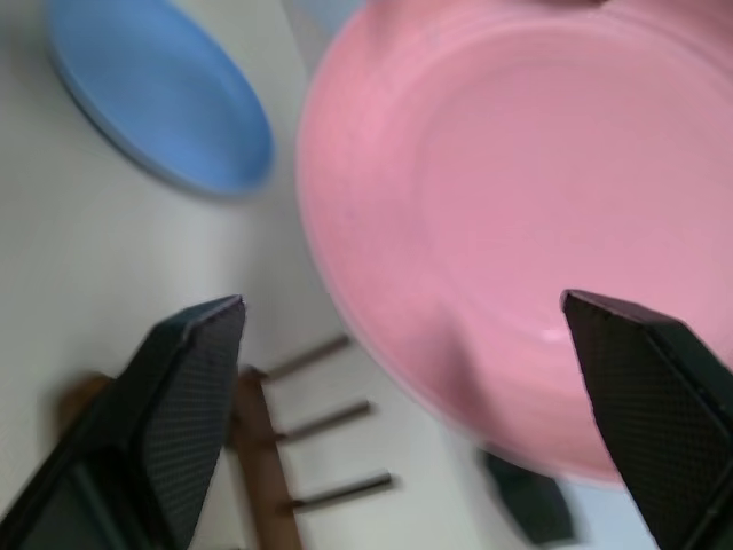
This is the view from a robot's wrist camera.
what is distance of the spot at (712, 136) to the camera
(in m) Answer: 0.171 m.
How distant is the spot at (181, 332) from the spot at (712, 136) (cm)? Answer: 20.1 cm.
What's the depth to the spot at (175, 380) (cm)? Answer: 6.6 cm.
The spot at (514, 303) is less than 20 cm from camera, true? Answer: Yes.
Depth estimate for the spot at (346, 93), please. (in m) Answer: 0.162 m.
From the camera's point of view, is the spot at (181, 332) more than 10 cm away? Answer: No.
